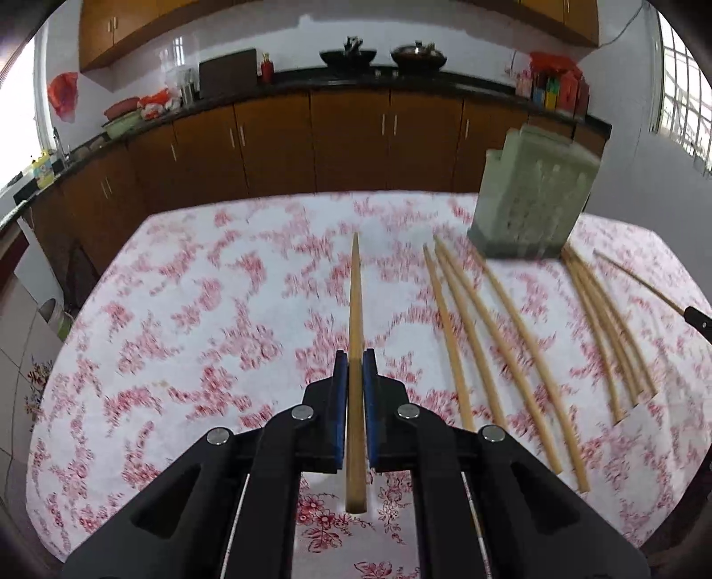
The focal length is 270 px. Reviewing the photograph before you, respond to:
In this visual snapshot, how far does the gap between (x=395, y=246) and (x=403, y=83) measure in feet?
3.87

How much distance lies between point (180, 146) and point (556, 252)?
162.9 centimetres

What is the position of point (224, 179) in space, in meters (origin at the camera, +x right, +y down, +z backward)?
(-0.717, -0.604, -1.296)

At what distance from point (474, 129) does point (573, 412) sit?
4.748 feet

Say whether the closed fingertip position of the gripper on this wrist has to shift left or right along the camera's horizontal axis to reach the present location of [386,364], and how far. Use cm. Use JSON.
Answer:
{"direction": "right", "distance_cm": 2.3}

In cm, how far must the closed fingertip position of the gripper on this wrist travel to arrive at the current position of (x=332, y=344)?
7.6

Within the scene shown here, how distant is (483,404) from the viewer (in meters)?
0.17

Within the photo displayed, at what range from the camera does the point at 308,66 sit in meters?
1.30

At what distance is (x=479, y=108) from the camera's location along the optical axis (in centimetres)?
107.3

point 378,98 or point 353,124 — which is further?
point 353,124

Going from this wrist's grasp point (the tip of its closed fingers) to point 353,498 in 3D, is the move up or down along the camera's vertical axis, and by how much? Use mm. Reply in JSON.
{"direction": "down", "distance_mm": 49}

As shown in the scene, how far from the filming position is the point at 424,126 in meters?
1.17

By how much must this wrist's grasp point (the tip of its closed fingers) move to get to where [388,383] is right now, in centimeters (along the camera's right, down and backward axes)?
(1.3, 0.0, 3.4)

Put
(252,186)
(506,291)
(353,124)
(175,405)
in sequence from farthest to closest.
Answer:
1. (252,186)
2. (353,124)
3. (506,291)
4. (175,405)

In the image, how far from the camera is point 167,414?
0.502 feet

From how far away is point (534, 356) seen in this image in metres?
0.19

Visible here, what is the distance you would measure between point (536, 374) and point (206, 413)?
250 millimetres

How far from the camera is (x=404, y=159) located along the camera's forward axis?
4.269 feet

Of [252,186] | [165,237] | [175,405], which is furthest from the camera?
[252,186]

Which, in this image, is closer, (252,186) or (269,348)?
(269,348)

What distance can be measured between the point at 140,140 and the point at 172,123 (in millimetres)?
258

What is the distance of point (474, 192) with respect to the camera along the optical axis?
1.44 m

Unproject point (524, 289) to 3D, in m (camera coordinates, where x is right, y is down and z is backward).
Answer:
(0.172, 0.000, -0.242)

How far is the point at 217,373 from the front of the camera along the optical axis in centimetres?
18.2

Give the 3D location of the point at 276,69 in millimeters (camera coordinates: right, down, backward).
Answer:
(-508, -1417, -1290)

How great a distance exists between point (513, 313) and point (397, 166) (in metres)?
1.30

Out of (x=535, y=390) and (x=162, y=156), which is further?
(x=162, y=156)
